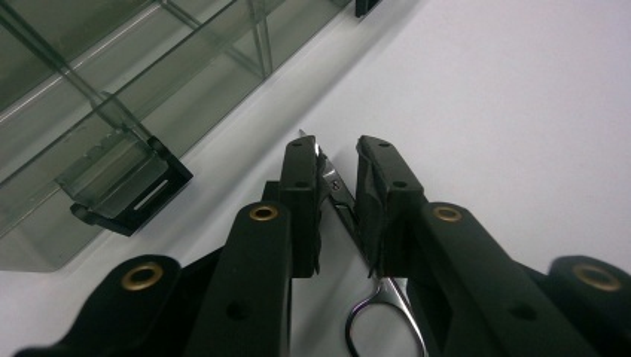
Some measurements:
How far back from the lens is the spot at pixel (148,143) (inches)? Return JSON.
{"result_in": 3.2}
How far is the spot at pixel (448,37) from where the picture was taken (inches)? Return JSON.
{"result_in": 5.3}
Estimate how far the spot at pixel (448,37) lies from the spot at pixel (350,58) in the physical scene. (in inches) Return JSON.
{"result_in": 1.7}
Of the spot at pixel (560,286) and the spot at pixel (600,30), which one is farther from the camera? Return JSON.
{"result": "spot at pixel (600,30)"}
